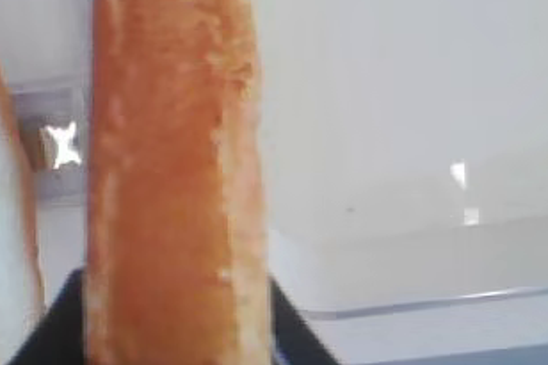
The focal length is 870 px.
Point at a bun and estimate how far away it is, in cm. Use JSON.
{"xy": [178, 356], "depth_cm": 7.8}
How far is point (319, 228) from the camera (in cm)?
25.9
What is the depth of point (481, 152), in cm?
24.9
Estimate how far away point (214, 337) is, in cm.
7.9
